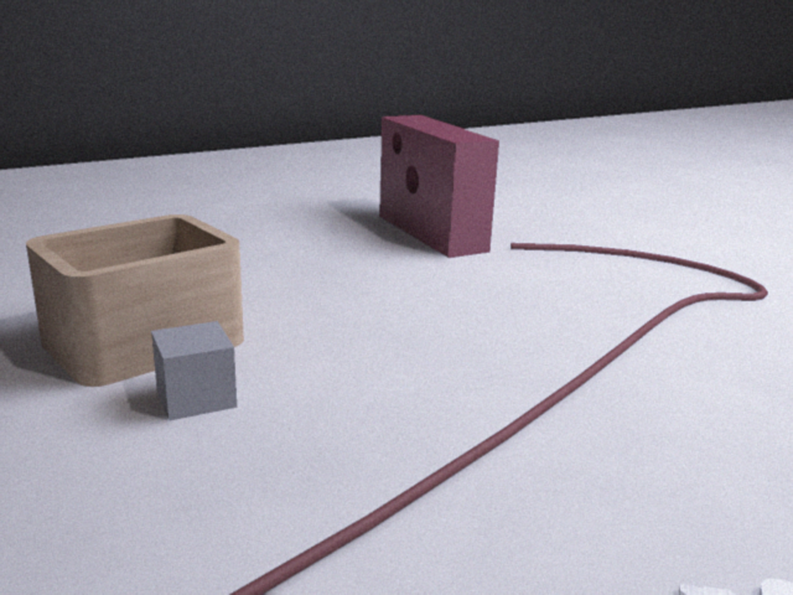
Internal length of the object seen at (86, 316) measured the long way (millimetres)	61
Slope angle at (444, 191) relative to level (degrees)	90
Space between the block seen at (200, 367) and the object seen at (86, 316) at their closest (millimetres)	15
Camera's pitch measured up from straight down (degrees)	68
